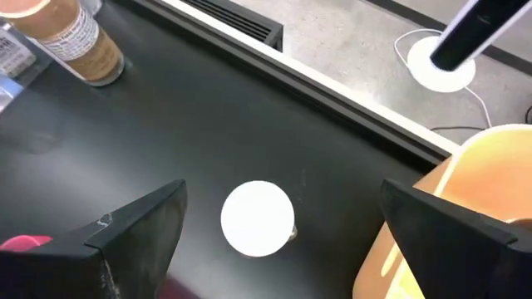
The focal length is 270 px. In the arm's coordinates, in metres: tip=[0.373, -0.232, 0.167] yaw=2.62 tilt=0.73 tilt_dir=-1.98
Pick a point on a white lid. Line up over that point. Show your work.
White lid: at (258, 218)
Going straight down, the gripper lands at: (292, 212)
Offset right in the picture: about -0.021 m
Offset up in the picture: about -0.004 m
Picture right, in the arm's axes = (cos(yaw), sin(yaw)) = (cos(2.62), sin(2.62)) = (-0.867, 0.498)
Picture up, in the arm's axes = (-sin(yaw), cos(yaw)) = (-0.498, -0.867)
Move = offset right * picture right + offset up * picture up = -0.021 * (-0.867, 0.498) + (-0.004) * (-0.498, -0.867) = (0.020, -0.007) m
New position = tip + move = (0.373, -0.232) + (0.020, -0.007) = (0.393, -0.239) m
Length of the move = sqrt(0.020^2 + (-0.007)^2) = 0.021 m
Lined up before moving (within 0.02 m)? 0.021 >= 0.02, so no
